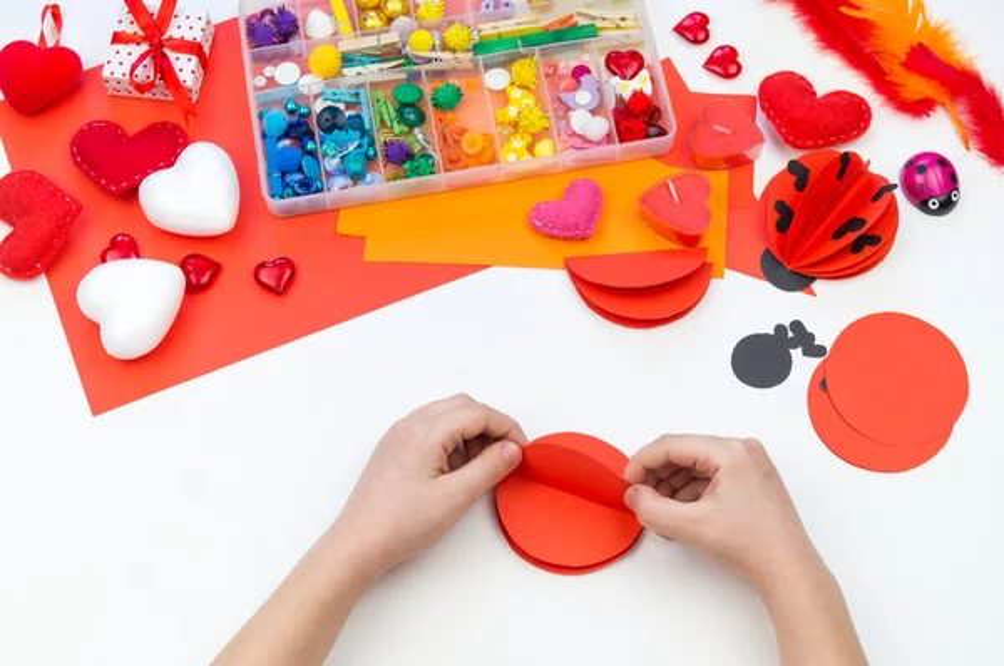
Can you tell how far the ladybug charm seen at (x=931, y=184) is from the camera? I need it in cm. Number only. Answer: 84.4
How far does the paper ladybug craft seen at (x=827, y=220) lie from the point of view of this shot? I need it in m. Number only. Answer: 0.821
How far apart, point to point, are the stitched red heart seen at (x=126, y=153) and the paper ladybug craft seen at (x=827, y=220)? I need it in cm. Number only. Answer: 40.6
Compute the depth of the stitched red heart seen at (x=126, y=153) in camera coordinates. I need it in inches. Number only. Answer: 33.5
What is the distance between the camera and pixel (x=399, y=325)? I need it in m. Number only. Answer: 0.824
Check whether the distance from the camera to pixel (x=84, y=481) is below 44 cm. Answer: no
